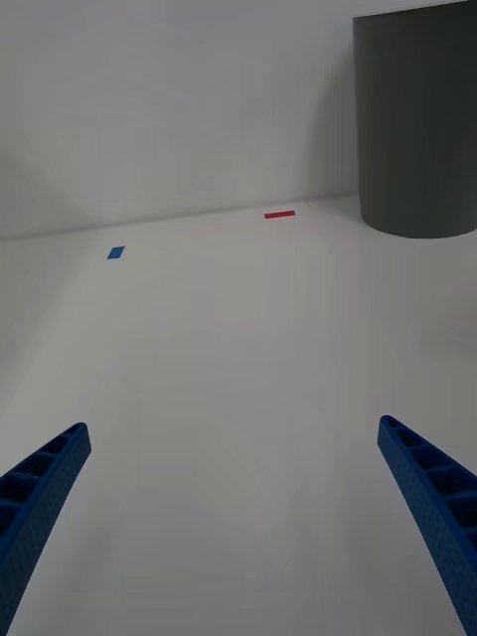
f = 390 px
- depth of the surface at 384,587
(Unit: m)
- About 0.187 metres.
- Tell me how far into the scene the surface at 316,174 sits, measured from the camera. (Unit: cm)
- About 59.6 centimetres.
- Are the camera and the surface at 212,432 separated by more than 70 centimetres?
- No.
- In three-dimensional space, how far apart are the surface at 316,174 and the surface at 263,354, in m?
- About 0.373 metres.
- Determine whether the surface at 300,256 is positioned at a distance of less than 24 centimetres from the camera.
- No.
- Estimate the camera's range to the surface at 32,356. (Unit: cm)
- About 38.1 centimetres.
